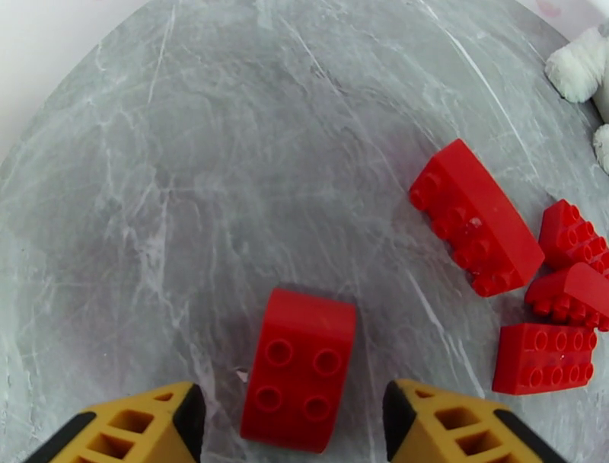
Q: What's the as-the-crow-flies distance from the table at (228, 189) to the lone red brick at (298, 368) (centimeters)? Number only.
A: 8.3
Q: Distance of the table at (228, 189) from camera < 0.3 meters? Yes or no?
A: yes
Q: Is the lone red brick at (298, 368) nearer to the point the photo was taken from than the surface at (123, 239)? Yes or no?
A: yes
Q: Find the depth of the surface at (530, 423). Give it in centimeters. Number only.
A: 10.7
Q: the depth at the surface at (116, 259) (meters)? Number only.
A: 0.131
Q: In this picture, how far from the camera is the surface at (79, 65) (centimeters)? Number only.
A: 17.4
